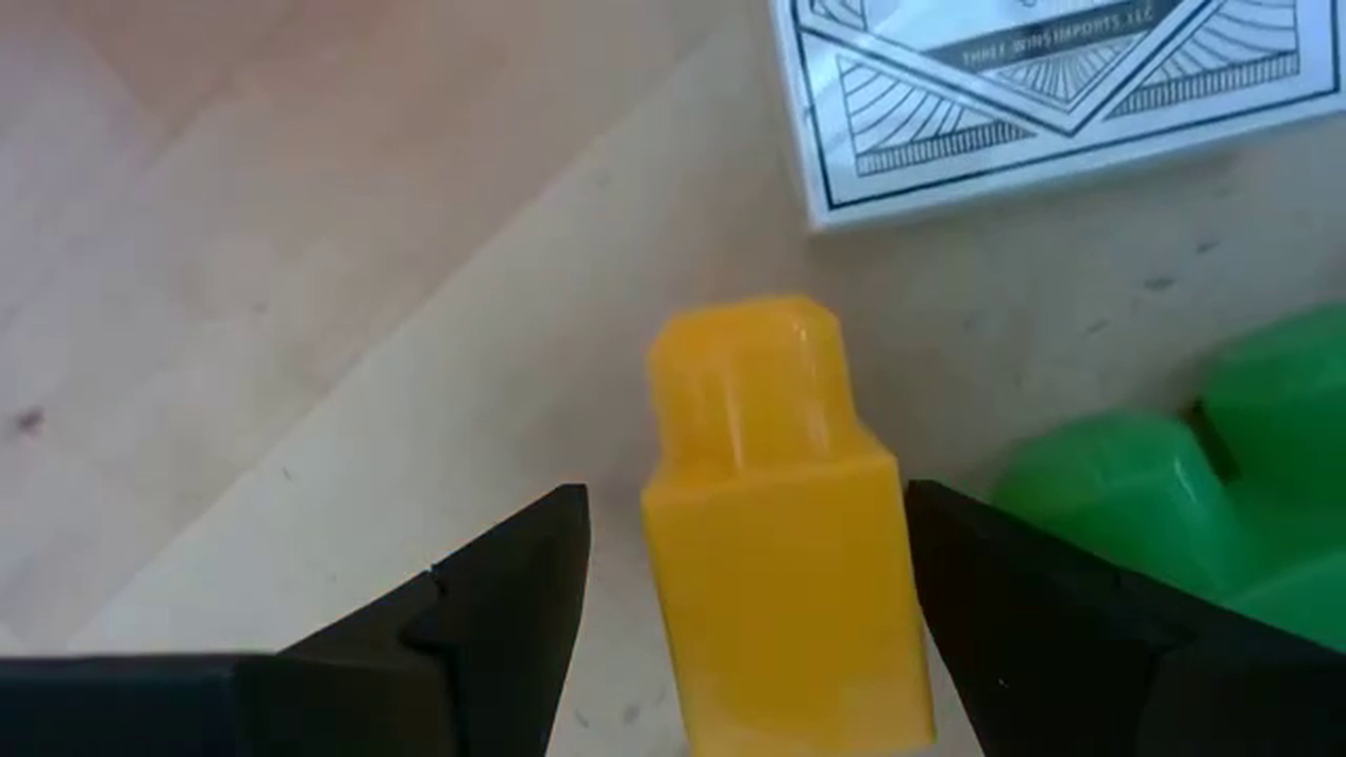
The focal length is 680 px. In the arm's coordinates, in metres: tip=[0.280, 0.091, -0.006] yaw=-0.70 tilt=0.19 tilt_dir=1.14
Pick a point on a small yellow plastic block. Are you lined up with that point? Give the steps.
Small yellow plastic block: pixel (772, 495)
Spot straight below the gripper: (741, 504)
Error right in the picture ~ 0.003 m
Error up in the picture ~ 0.012 m
Picture right, in the arm's axes = (cos(yaw), sin(yaw)) = (cos(-0.70), sin(-0.70)) = (0.765, -0.644)
Picture up, in the arm's axes = (-sin(yaw), cos(yaw)) = (0.644, 0.765)
Move = error right * picture right + error up * picture up = 0.003 * (0.765, -0.644) + 0.012 * (0.644, 0.765) = (0.010, 0.007) m
New position = tip + move = (0.280, 0.091) + (0.010, 0.007) = (0.290, 0.098) m
Distance to move = sqrt(0.010**2 + 0.007**2) = 0.012 m
Lined up (within 0.02 m)? 0.012 < 0.02, so yes
